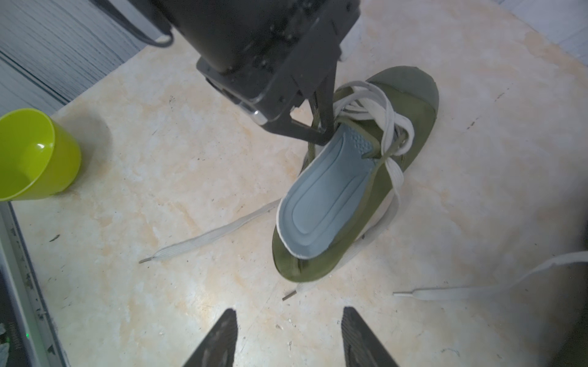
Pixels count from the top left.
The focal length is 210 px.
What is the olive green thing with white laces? A shoe.
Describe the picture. A black robot gripper reaches toward an olive green shoe with white laces and a grey-blue insole on a beige marbled surface, with a yellow-green cup off to the left.
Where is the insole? The insole is in the shoe.
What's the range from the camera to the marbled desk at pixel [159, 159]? about 289 mm
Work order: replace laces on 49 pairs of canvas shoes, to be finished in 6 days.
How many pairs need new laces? The work order calls for new laces on 49 pairs.
